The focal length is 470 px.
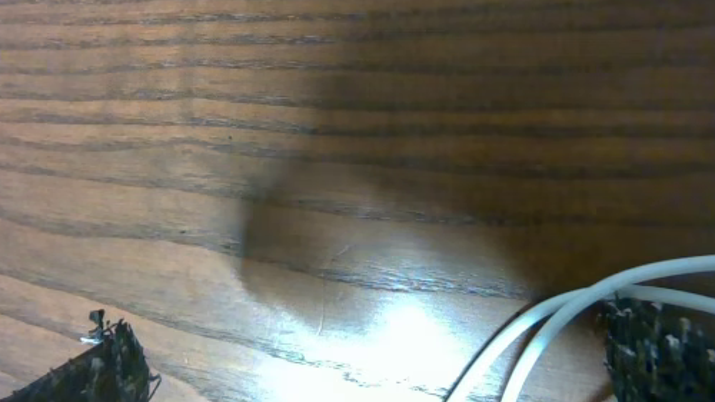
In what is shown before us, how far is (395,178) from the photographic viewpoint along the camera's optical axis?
10.6cm

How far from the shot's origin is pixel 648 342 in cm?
8.5

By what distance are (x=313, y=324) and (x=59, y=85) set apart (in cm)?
9.7

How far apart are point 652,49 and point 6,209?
0.18 meters

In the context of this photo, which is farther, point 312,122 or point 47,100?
point 47,100

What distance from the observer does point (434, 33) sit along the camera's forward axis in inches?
3.89

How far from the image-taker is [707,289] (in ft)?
0.30

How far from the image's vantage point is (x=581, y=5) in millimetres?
90

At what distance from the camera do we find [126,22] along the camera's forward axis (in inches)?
4.73

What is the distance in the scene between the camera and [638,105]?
90 mm

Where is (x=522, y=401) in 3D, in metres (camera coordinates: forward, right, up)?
(0.105, 0.038, -0.045)

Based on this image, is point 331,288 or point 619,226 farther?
point 331,288

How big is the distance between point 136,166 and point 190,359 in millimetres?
56

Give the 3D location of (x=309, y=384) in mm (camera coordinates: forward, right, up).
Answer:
(121, -12, -47)

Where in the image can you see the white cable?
(564,312)

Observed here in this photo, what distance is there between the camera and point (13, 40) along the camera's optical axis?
132 mm

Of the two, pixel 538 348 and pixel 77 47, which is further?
pixel 77 47

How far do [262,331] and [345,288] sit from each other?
27 mm
